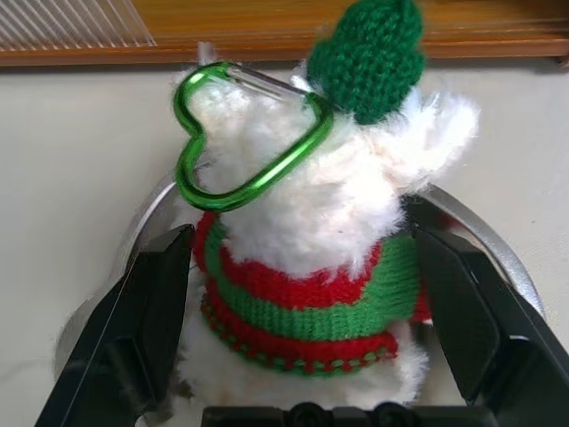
**I'm trying to tell which is farther from the camera, point [406, 9] or point [565, 123].**
The farther one is point [565, 123].

**how much further is point [220, 226] than point [264, 101] from the cam
In inches, please.**
Roughly 0.9 inches farther from the camera.

**What depth would a depth sensor at the camera report for point [221, 325], in inches?**
Looks like 4.7 inches.

**which is nearer, point [449, 151] or point [477, 78]**
Point [449, 151] is nearer.

**Could you work out the distance between point [449, 151] and point [221, 325], in inches?**
Best guess: 3.2 inches.

